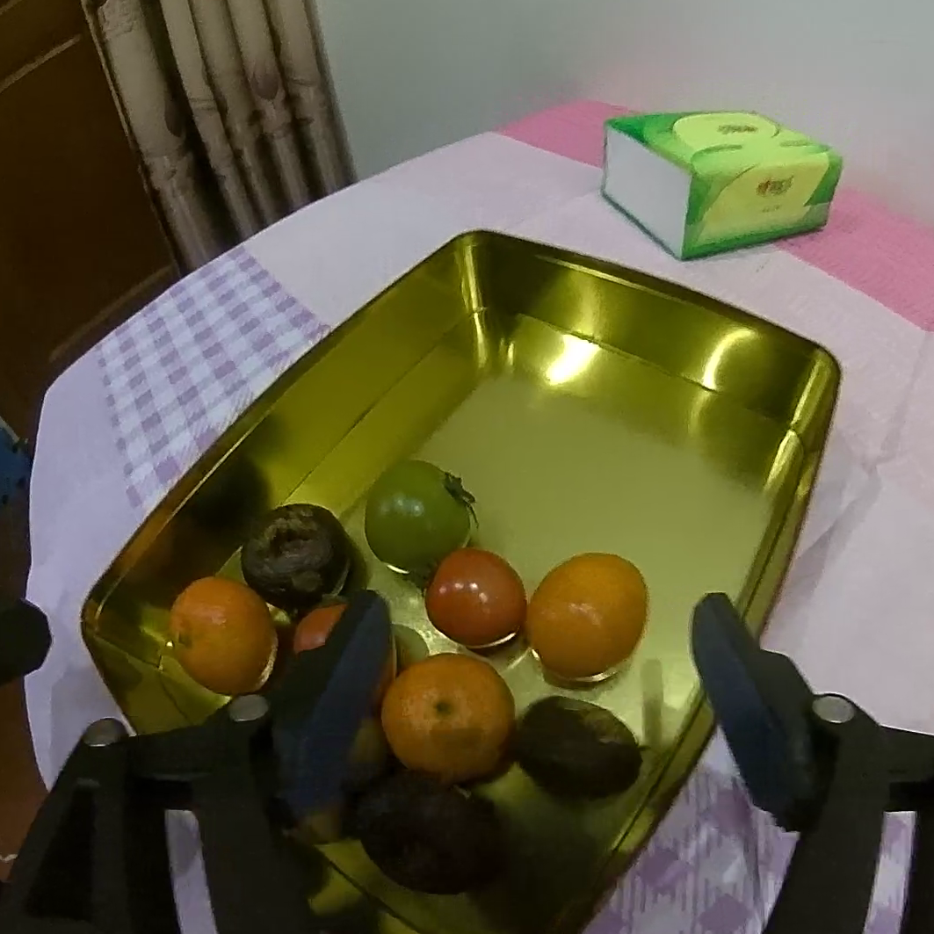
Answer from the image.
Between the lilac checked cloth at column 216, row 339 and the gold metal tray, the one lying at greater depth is the lilac checked cloth.
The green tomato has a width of four centimetres.
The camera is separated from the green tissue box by twenty-five centimetres.
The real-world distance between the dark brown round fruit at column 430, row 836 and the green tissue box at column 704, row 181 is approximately thirty-one centimetres.
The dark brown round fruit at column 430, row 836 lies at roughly eleven centimetres from the camera.
